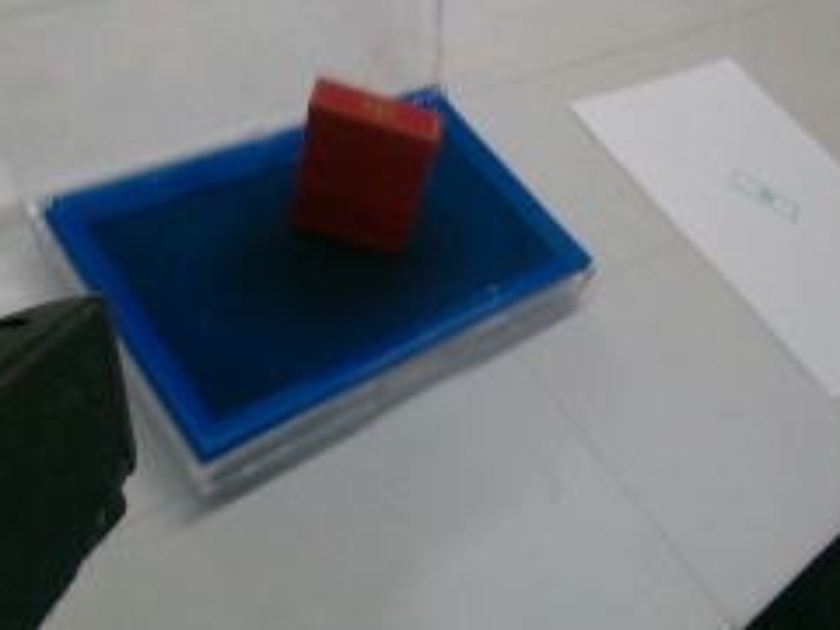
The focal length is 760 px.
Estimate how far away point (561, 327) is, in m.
0.240
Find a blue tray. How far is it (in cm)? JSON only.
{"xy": [267, 313], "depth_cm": 19.5}
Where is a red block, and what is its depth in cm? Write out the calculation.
Location: (372, 145)
Opposite edges: (306, 150), (420, 185)
Size in the image = sqrt((420 - 306)^2 + (185 - 150)^2) = 119 px
Real size ≈ 3.0 cm
Depth = focal length * real size / size in the image = 760 * 3.0 / 119 = 19.2 cm
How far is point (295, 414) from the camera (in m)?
0.183
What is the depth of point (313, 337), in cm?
19.5
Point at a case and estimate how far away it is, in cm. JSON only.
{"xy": [145, 71], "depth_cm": 24.6}
